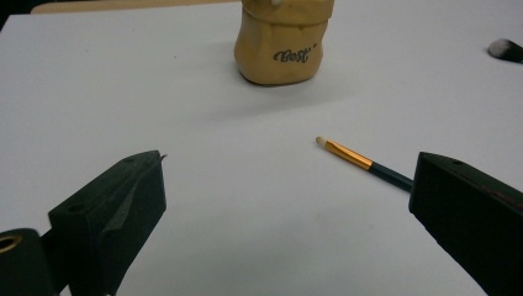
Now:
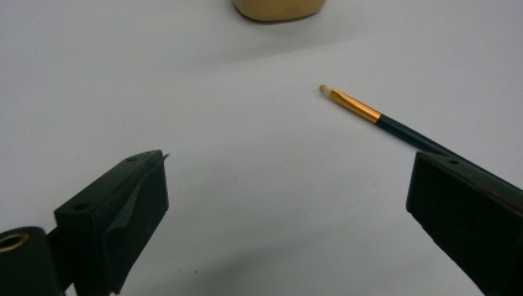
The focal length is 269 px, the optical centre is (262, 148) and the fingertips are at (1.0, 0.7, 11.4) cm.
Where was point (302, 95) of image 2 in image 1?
[300, 146]
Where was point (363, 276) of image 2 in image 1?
out of view
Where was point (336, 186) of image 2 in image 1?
[334, 228]
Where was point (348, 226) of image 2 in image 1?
[348, 266]
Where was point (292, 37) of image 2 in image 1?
[291, 97]
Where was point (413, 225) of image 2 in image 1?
[413, 267]
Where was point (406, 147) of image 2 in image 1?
[398, 192]
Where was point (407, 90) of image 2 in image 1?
[396, 141]
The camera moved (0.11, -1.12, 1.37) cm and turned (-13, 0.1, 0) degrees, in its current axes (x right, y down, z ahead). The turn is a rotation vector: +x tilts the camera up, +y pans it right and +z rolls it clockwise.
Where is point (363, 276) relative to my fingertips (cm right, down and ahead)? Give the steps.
In image 1: out of view, so can't triangulate
Depth ~ 12.8 cm
Right of the camera = (x - centre x) * depth / focal length = (363 - 262) * 12.8 / 269 = 4.8 cm
Down from the camera = (y - centre y) * depth / focal length = (276 - 148) * 12.8 / 269 = 6.1 cm
Offset = (right, down, depth) - fingertips = (4.8, 6.1, 12.8) - (1.0, 0.7, 11.4) = (3.8, 5.4, 1.4) cm
Would the fingertips close on that exact spot? no
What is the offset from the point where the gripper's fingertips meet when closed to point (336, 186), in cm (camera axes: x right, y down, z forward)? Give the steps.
In image 1: (334, 228)
Lens distortion: small
Corrected for the turn = (334, 228) rotated by (13, -0.1, 0) degrees = (331, 165)
Parallax in y = 165 - 186 = -21 px
Pixels from centre = 165 - 148 = 17 px
Depth = (focal length * move down - pixels from centre * move ahead) / parallax = (269 * (-1.12) - 17 * 1.37) / (-21) = (-301.28 - 23.29) / (-21) = -324.57 / (-21) = 15.5 cm
Right of the camera = (x - centre x) * depth / focal length = (336 - 262) * 15.5 / 269 = 4.3 cm
Down from the camera = (y - centre y) * depth / focal length = (186 - 148) * 15.5 / 269 = 2.2 cm
Offset = (right, down, depth) - fingertips = (4.3, 2.2, 15.5) - (1.0, 0.7, 11.4) = (3.3, 1.5, 4.1) cm
Would the fingertips close on that exact spot? no
